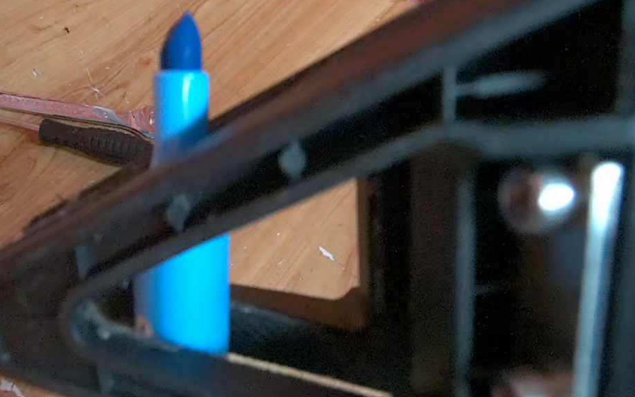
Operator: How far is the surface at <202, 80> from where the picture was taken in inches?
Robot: approx. 2.6 inches
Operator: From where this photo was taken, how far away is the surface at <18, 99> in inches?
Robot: approx. 11.0 inches
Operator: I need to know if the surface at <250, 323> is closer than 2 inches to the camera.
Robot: no
